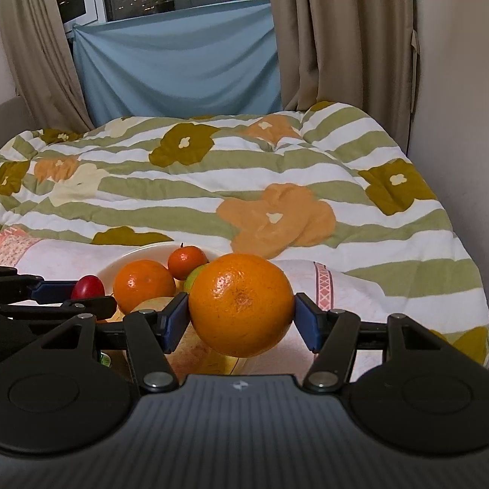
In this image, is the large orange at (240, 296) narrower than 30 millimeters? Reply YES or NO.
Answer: NO.
